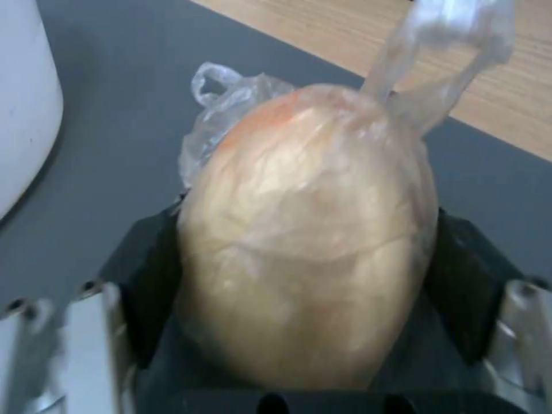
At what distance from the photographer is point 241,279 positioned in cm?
8.9

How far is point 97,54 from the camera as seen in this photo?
0.207m

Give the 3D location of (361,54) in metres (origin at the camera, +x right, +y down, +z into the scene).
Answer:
(0.066, -0.088, 0.214)

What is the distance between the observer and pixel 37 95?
14.0 cm

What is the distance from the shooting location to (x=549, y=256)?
0.124 metres

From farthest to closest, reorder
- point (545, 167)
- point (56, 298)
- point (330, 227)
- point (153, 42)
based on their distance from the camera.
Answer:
point (153, 42), point (545, 167), point (56, 298), point (330, 227)

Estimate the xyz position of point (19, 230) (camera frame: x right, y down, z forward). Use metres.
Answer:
(-0.120, 0.008, 0.129)

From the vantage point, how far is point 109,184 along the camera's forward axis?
5.65 inches

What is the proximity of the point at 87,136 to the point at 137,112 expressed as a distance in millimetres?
29

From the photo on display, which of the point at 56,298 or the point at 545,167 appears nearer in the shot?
the point at 56,298

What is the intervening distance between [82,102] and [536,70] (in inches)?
12.62

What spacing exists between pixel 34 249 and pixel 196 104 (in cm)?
10.0

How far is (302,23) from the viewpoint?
0.239 metres

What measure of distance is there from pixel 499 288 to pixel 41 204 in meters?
0.189

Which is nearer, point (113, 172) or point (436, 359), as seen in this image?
point (436, 359)

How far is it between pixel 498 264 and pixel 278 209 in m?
0.068

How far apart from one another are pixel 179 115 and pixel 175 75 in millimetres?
36

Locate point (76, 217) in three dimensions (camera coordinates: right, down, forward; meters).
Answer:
(-0.096, 0.004, 0.134)

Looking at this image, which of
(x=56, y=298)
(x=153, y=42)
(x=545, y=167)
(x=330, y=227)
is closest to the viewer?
(x=330, y=227)

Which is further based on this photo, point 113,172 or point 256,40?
point 256,40

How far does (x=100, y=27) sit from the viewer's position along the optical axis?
0.749ft

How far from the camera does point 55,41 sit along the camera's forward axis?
0.216 metres

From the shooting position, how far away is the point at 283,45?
0.216 metres
